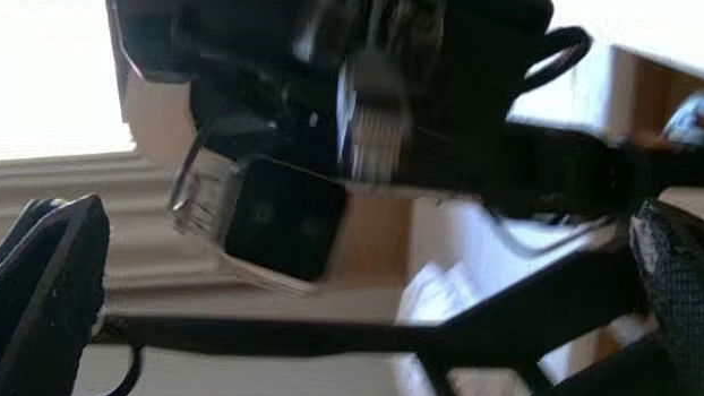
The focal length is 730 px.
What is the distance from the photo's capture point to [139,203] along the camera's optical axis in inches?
113.73

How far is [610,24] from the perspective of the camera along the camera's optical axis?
778 millimetres

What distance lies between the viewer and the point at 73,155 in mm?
2678

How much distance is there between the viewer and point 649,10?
2.319 ft

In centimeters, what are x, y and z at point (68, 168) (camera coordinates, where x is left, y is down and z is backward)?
(105.3, -11.2, -266.4)

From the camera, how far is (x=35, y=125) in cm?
272.1

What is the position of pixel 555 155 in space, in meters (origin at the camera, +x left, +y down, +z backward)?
(-0.167, -0.035, -0.629)

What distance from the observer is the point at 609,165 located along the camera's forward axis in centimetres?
63.9

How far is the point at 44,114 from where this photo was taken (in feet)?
8.958

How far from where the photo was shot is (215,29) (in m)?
0.213

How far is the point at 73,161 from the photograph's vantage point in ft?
8.775

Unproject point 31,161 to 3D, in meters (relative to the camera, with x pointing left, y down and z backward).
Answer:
(1.172, -0.135, -2.615)
